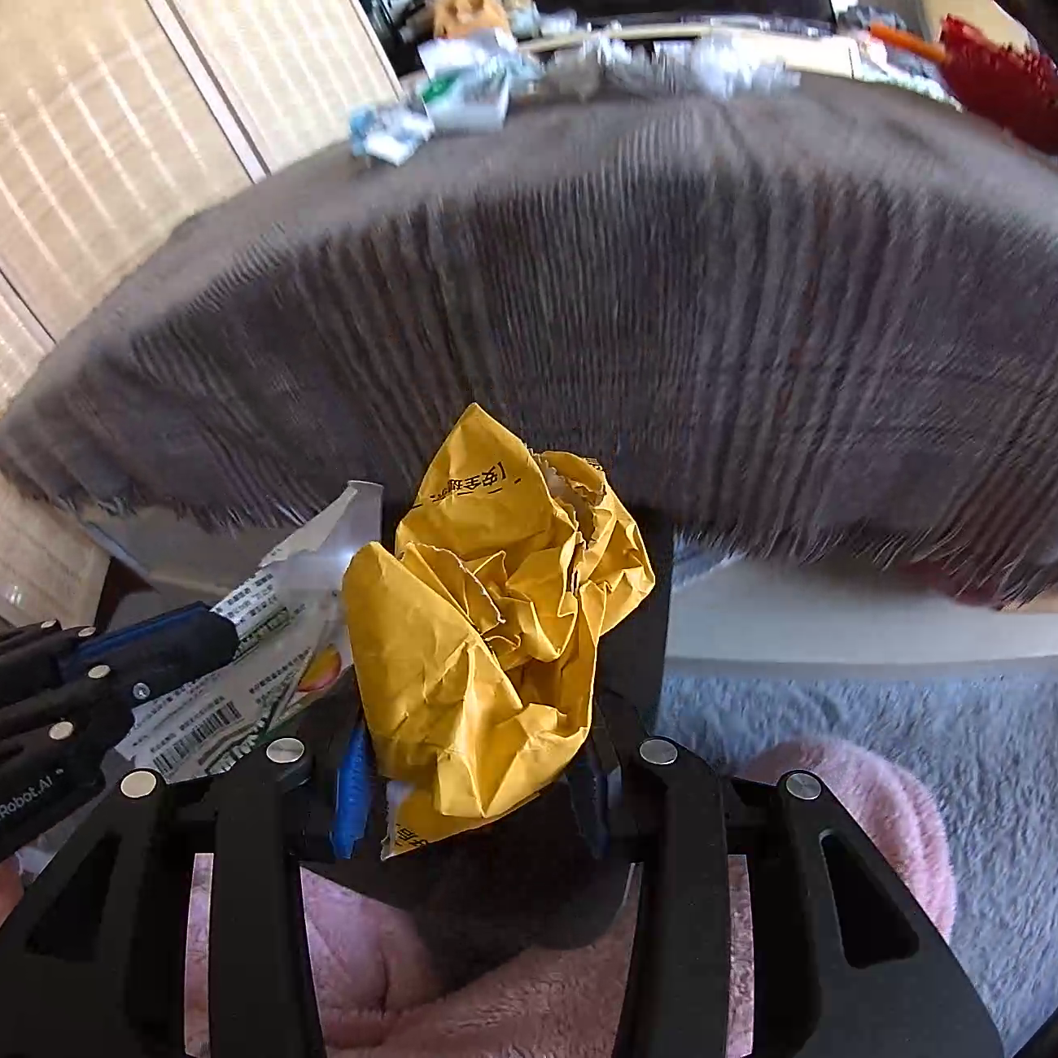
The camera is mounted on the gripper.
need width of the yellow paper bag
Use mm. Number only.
51
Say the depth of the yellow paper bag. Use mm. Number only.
97
